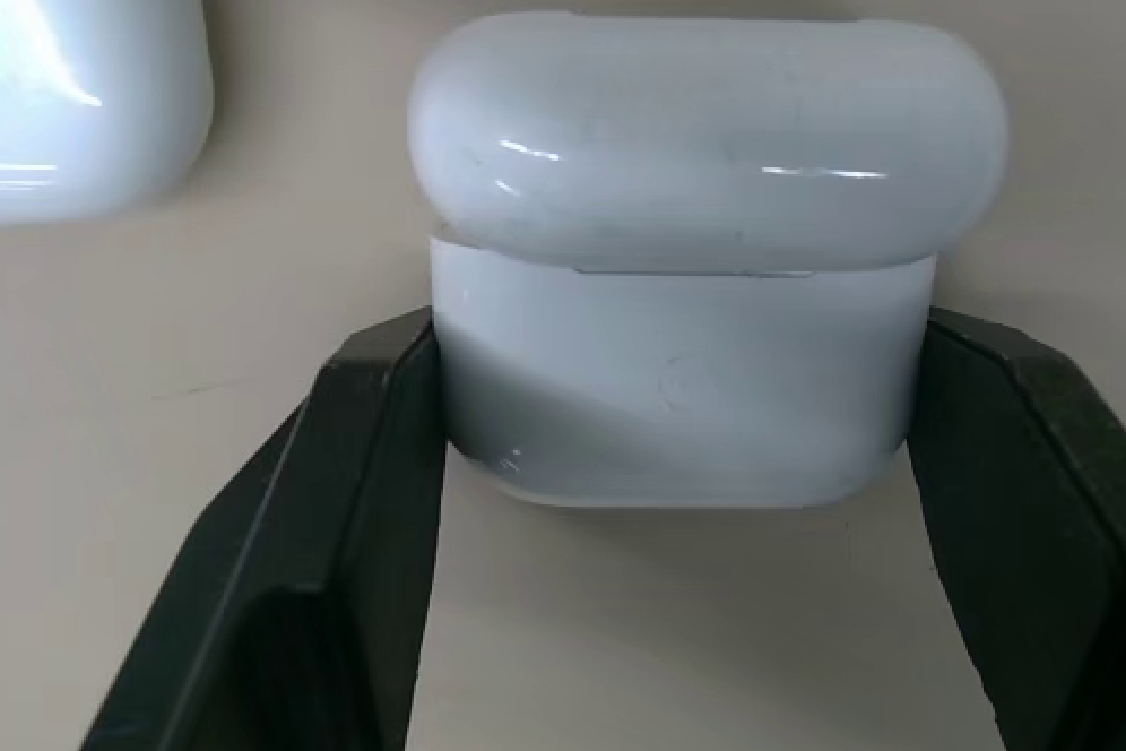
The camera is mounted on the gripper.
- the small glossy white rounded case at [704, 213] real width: 1.9 in.
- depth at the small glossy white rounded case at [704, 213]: 2.9 in.
